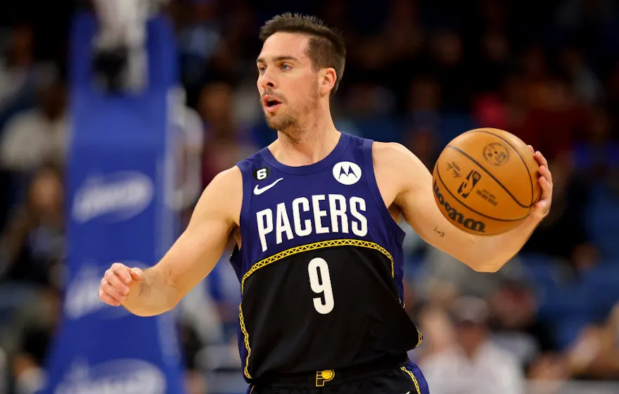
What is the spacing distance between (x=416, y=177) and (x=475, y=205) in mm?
675

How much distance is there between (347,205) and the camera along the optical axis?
25.9 ft

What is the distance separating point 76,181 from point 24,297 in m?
4.29

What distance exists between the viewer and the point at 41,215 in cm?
1858

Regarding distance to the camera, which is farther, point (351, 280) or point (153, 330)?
point (153, 330)

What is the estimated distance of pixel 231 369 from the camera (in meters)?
15.7

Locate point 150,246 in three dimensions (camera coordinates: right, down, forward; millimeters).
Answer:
(-1208, 376, 14062)

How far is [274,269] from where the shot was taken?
7.83 metres

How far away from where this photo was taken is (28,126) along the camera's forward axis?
21.5m

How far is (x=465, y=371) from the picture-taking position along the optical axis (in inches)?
616

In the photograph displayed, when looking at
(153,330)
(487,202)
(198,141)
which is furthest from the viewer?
(198,141)

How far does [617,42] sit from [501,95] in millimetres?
3081

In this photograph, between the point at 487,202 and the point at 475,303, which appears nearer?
the point at 487,202

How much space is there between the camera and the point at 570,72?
2459cm

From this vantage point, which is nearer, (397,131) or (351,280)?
(351,280)

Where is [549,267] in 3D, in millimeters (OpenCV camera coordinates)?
(2592, 765, 20078)

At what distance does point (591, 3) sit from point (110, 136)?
45.2ft

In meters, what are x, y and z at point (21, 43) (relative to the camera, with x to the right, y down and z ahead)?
(-3.69, -1.97, 23.80)

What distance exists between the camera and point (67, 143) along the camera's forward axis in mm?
20281

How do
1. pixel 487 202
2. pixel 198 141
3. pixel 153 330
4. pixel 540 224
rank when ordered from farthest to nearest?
1. pixel 540 224
2. pixel 198 141
3. pixel 153 330
4. pixel 487 202

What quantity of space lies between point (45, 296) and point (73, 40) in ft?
10.6

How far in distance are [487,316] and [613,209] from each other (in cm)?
521

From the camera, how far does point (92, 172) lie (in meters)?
14.2
